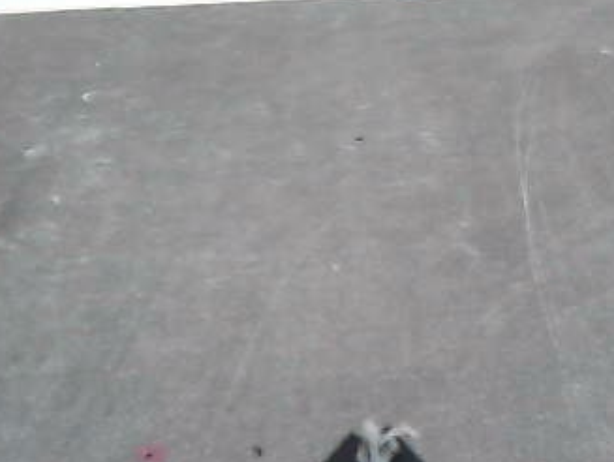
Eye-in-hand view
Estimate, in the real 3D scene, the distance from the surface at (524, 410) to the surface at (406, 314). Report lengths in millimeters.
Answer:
70mm
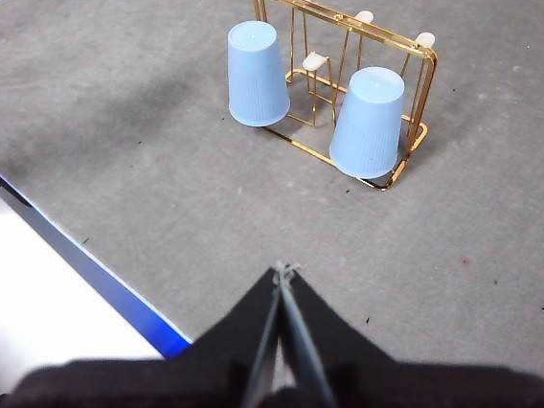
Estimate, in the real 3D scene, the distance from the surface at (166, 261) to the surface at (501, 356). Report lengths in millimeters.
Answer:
372mm
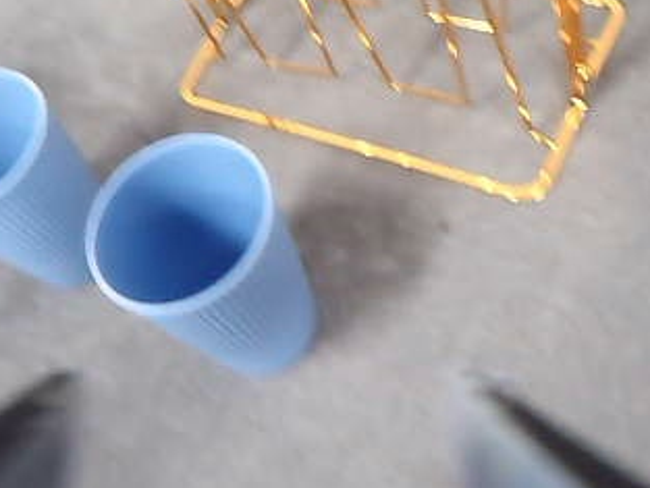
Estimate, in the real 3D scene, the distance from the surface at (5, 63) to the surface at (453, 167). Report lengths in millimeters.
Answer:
319mm
